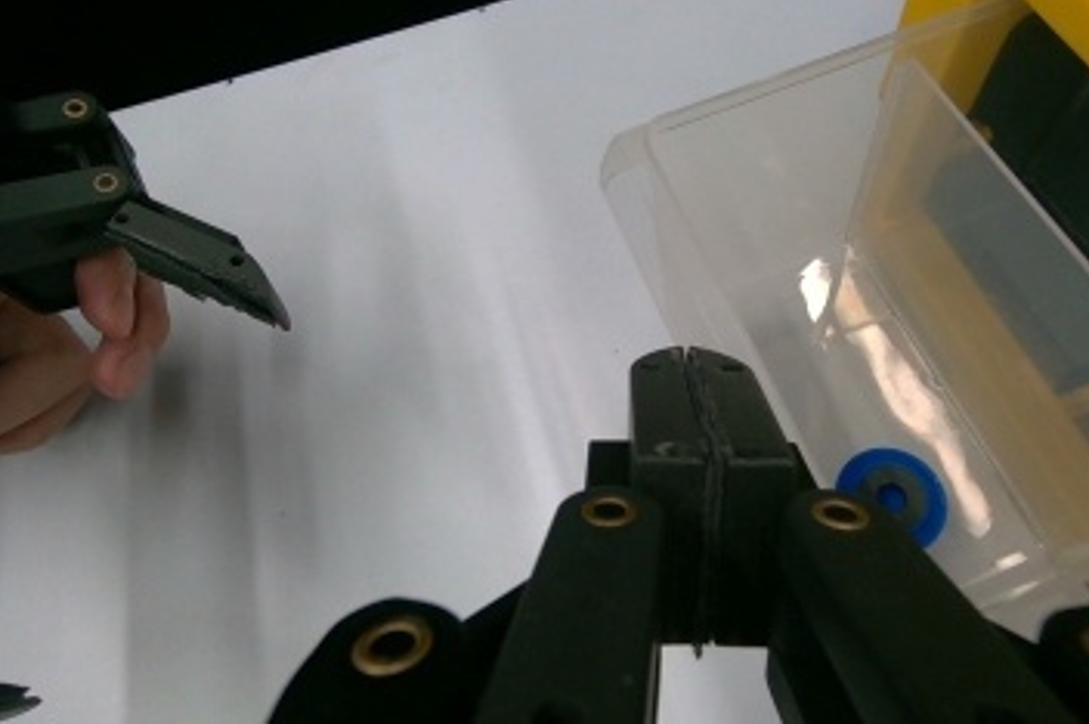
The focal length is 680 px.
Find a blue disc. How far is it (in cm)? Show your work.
Location: (886, 474)
Endpoints: (852, 458), (946, 518)
Size in the image = sqrt((946 - 852)^2 + (518 - 458)^2) = 112 px
Actual size: about 3.0 cm
Depth = focal length * actual size / size in the image = 680 * 3.0 / 112 = 18.2 cm
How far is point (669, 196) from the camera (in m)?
0.129
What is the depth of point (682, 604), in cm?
7.9
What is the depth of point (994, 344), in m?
0.197
